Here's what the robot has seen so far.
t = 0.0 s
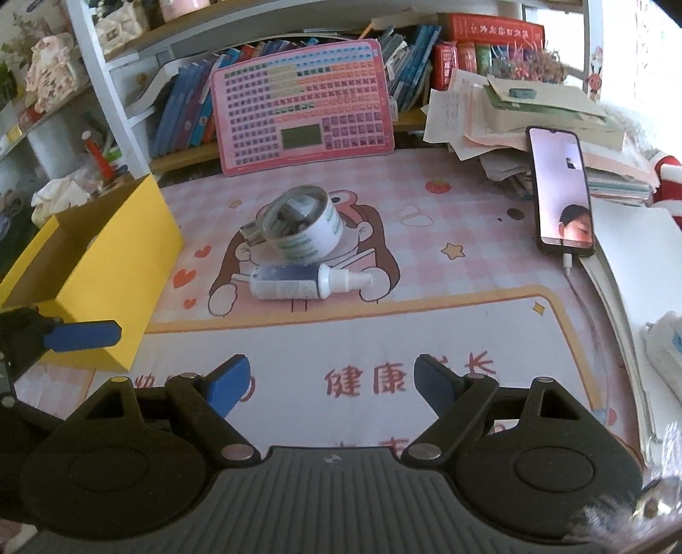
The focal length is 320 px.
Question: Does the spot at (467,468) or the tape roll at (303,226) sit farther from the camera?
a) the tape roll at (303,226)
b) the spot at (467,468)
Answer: a

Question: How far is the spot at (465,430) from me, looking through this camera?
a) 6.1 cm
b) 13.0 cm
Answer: a

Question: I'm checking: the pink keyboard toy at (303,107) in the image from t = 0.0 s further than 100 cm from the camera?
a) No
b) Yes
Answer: a

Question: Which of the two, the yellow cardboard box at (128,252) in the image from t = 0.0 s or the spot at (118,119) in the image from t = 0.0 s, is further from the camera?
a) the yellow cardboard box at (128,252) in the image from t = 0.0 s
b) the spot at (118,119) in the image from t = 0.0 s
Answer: b

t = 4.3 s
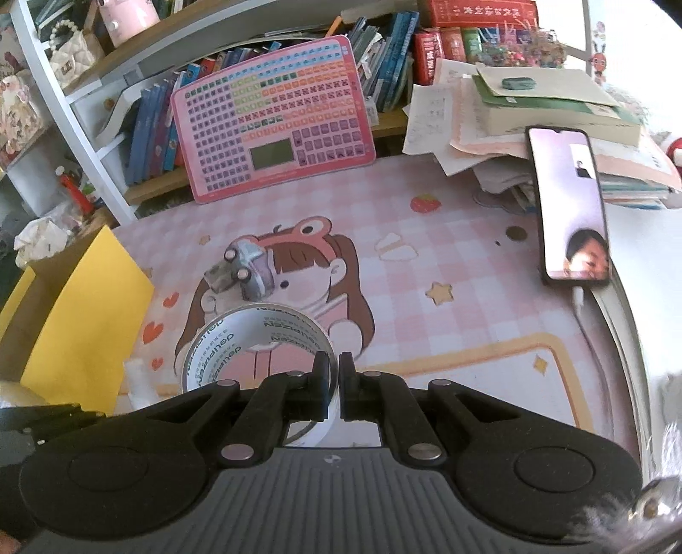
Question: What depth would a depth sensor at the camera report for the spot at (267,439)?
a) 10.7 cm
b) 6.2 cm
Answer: b

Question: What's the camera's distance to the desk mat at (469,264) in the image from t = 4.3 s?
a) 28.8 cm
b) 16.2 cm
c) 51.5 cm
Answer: a

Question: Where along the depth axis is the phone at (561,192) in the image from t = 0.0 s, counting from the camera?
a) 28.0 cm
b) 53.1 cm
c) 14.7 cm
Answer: a

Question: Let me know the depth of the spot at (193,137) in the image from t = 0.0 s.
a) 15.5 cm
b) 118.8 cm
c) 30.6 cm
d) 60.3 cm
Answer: d

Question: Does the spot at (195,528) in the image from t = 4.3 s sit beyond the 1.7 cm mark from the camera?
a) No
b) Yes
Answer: b

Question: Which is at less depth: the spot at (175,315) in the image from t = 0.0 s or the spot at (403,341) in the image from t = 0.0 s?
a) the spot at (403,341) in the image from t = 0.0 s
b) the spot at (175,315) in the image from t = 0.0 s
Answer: a

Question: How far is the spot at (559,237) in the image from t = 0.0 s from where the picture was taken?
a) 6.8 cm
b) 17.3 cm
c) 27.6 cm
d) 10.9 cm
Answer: c

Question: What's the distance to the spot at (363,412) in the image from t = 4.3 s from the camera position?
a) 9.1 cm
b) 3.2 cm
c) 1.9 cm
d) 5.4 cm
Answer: a

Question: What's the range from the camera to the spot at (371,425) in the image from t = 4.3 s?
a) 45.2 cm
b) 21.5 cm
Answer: b

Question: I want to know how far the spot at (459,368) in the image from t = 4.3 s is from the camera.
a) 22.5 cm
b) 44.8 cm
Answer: a

